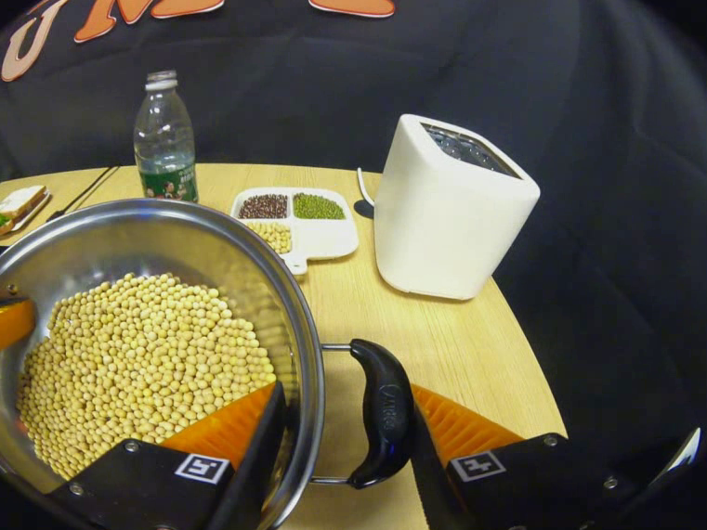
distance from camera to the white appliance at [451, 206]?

23.2 centimetres

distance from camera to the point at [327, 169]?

54.0 centimetres

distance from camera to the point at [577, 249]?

53.5 centimetres

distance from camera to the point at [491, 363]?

25.9 centimetres

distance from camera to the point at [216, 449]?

7.5 centimetres

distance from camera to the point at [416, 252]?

26.9 centimetres

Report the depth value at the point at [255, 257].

16.5 centimetres

